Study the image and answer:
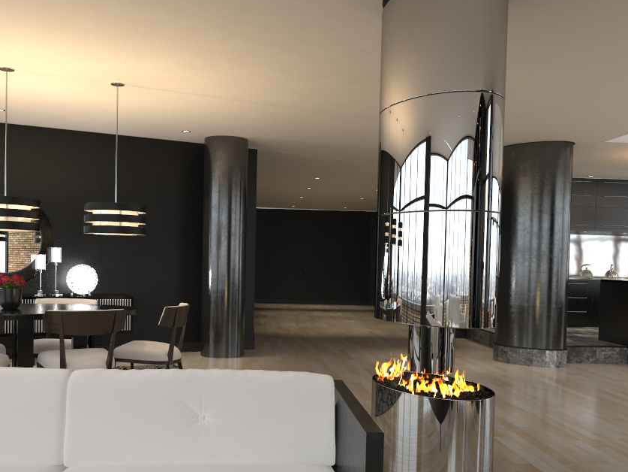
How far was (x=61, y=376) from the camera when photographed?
2.31 metres

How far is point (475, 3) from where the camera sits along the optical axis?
3409 millimetres

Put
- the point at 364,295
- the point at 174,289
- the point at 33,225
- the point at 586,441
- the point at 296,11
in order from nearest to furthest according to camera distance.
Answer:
the point at 296,11, the point at 586,441, the point at 33,225, the point at 174,289, the point at 364,295

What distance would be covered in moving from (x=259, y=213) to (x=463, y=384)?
15.9 meters

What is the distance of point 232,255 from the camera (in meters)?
8.17

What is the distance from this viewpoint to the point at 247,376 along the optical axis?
7.81ft

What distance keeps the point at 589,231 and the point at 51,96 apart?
29.2ft

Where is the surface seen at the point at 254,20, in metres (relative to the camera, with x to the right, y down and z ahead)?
(-0.38, -1.36, 4.32)

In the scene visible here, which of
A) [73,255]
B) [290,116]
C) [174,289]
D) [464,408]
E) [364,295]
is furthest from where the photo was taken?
[364,295]

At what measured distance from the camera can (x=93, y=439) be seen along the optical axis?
2248mm

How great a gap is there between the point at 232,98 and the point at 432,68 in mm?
3196

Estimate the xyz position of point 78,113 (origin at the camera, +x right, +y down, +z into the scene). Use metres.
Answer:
(-2.51, -1.30, 7.06)

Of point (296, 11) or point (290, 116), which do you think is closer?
point (296, 11)

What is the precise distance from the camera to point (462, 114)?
11.1 ft

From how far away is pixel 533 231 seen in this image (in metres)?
8.23

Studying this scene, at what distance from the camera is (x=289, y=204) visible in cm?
1778

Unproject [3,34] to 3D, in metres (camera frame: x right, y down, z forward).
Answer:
(-2.16, -1.39, 4.63)

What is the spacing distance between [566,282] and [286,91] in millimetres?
4370

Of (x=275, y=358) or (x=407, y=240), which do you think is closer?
(x=407, y=240)

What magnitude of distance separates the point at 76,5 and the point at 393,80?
2.00 meters

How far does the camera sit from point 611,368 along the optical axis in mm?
8141

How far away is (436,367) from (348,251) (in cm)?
1575

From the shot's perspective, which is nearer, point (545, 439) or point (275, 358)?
point (545, 439)
